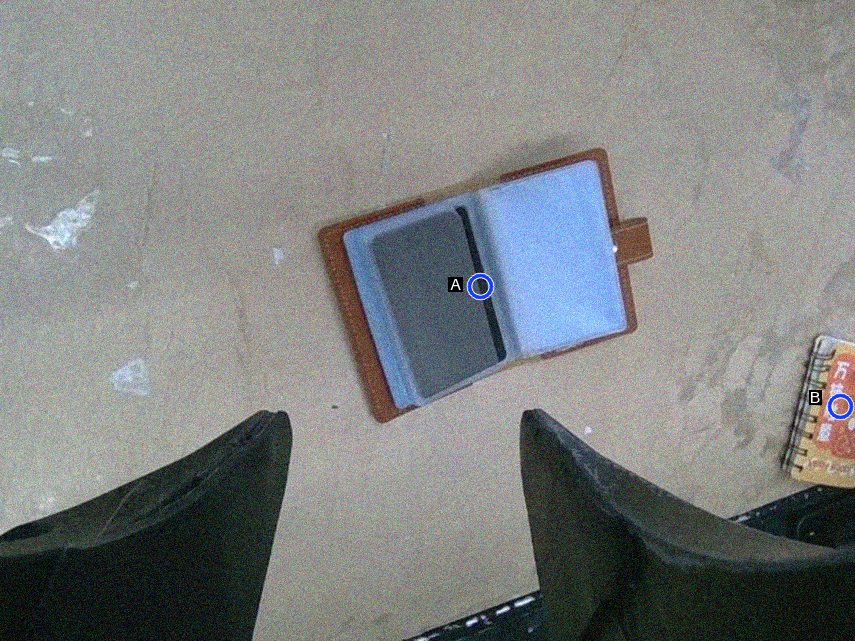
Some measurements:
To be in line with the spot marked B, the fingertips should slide three hundred ten millimetres to the right.
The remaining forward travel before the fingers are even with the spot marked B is one hundred fifty-nine millimetres.
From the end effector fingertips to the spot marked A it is one hundred fifty-nine millimetres.
